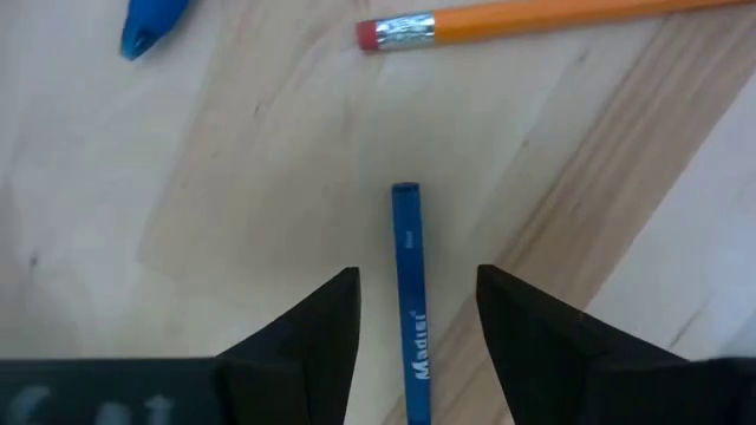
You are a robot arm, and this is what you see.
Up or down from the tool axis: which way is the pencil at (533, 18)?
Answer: up
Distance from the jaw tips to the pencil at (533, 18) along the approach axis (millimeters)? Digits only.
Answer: 12
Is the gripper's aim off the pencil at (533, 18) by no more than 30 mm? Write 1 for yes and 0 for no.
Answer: 0
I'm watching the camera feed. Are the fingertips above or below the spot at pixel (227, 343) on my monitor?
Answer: above
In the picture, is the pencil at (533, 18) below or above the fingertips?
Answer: above
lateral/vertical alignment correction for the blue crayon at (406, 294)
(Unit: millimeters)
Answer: left 3, down 5
